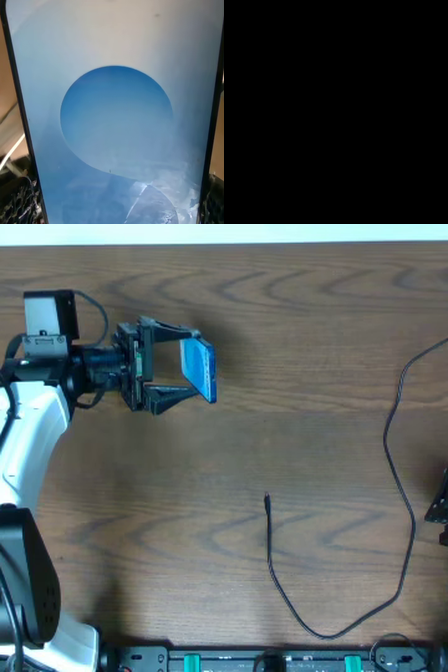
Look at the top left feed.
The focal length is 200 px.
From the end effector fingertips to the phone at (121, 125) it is 3.1 cm.
